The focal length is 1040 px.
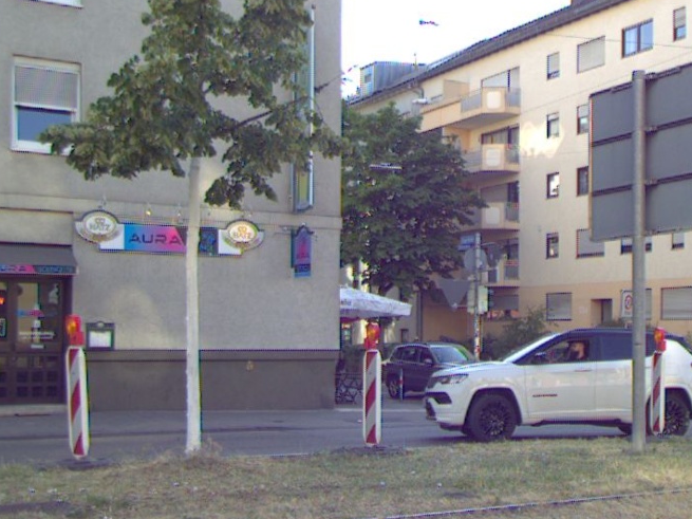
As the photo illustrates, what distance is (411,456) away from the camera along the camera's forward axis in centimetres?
1098

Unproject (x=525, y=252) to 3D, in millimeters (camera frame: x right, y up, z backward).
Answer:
(8902, 327, -50857)

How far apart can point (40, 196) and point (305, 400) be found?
660 cm

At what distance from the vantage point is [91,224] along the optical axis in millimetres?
20107

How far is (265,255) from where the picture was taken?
71.4ft

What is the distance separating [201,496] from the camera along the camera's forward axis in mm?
8414

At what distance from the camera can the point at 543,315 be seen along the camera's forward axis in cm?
4942

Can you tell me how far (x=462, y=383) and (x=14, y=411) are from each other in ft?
26.3

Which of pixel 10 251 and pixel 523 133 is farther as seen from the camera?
pixel 523 133

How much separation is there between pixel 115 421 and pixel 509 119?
3898 cm

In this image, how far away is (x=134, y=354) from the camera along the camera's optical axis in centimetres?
2050

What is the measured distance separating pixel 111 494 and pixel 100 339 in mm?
12155

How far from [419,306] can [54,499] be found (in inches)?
2049

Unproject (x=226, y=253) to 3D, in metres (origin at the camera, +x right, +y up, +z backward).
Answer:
(-2.39, 0.11, -21.38)

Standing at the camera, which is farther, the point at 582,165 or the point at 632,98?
the point at 582,165

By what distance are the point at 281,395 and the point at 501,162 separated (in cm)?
3196

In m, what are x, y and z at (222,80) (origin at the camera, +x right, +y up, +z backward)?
(-1.09, 1.52, -9.50)

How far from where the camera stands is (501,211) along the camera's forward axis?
51462 mm

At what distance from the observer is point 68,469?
9.79 metres

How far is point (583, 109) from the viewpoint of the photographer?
42.6 ft

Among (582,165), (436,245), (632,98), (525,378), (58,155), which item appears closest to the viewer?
(58,155)

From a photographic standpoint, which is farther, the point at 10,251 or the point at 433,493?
the point at 10,251

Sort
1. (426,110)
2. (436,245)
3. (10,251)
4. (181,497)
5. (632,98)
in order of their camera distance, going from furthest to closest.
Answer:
1. (426,110)
2. (436,245)
3. (10,251)
4. (632,98)
5. (181,497)
